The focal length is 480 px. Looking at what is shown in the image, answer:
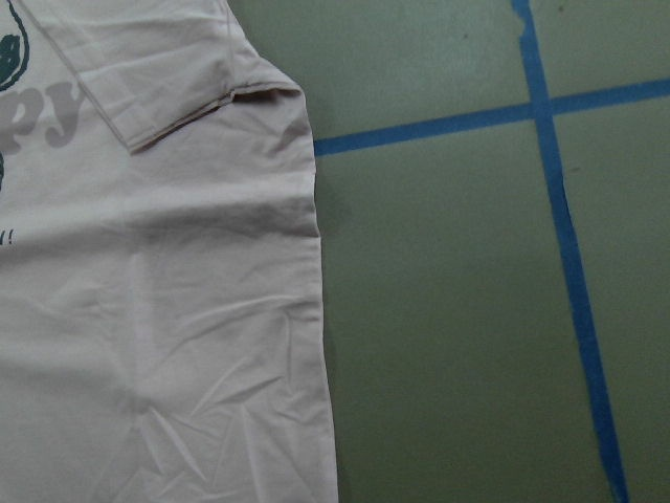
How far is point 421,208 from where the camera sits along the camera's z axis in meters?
0.273

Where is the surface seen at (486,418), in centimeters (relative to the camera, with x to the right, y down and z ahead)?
(7.9, 8.9, 25.5)

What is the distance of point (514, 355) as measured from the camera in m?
0.257

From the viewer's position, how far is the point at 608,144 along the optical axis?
0.264 meters

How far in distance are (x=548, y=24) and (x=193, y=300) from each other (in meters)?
0.259

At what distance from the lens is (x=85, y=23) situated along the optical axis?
1.044ft

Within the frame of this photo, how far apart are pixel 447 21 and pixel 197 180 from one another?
0.578 ft

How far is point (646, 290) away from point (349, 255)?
0.516ft

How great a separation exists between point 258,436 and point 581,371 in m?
0.177

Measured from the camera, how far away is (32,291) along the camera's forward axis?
299 millimetres

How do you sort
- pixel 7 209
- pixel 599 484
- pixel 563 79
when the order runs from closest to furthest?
pixel 599 484
pixel 563 79
pixel 7 209

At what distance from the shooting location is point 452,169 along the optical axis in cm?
27.4

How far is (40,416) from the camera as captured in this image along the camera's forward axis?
11.38 inches

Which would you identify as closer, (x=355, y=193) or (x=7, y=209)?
(x=355, y=193)

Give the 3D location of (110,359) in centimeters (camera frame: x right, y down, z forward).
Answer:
(-13.4, 6.5, 28.6)

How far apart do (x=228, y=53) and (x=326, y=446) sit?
0.239m

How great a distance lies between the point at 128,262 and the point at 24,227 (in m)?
0.075

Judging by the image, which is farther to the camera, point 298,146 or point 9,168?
point 9,168

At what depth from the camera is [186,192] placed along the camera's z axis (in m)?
0.293

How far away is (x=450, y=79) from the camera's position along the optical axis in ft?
0.919

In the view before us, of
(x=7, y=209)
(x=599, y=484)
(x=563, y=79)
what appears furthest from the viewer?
(x=7, y=209)

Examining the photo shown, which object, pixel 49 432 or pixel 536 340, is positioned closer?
pixel 536 340

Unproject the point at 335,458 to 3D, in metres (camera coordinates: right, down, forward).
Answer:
(0.000, 0.113, 0.263)
